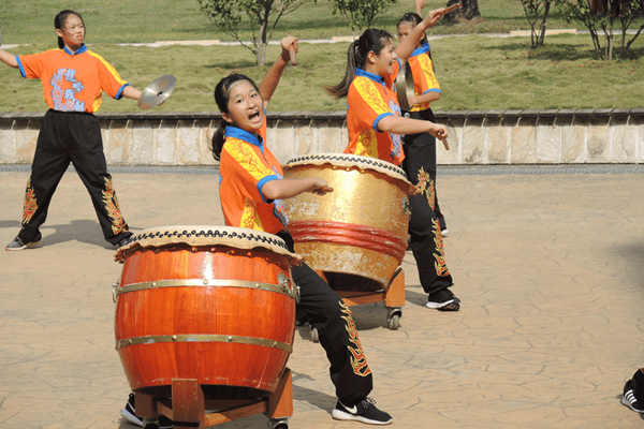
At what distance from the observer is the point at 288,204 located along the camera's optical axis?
9112 millimetres

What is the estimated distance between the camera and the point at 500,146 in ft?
73.6

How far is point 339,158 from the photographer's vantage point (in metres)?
8.78

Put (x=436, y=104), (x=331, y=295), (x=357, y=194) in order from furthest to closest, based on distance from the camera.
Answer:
1. (x=436, y=104)
2. (x=357, y=194)
3. (x=331, y=295)

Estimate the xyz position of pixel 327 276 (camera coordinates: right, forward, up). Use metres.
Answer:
(0.04, 9.81, -0.38)

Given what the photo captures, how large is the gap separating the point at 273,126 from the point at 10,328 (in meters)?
13.6

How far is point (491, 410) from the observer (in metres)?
7.20

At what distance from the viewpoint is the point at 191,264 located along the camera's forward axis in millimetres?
5838

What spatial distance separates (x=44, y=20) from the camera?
56.5 m

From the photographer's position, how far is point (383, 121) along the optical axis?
29.5 ft

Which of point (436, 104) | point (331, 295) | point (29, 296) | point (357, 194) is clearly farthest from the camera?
point (436, 104)

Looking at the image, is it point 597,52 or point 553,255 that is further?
point 597,52

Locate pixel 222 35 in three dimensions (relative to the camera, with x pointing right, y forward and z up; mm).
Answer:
(-3022, 47904, 5440)

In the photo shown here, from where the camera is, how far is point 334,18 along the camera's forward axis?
5410 centimetres

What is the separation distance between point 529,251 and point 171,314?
7.86 m

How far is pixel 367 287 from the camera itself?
9812mm

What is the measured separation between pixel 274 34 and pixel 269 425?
40472 millimetres

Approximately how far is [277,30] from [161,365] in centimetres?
4363

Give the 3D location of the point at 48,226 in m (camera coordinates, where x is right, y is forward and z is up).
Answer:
(-2.77, 15.98, -0.13)

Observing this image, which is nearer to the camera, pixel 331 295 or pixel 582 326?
pixel 331 295

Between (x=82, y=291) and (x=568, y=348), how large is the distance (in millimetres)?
4000

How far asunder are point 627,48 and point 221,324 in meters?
24.9

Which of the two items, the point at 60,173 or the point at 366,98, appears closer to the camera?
the point at 366,98
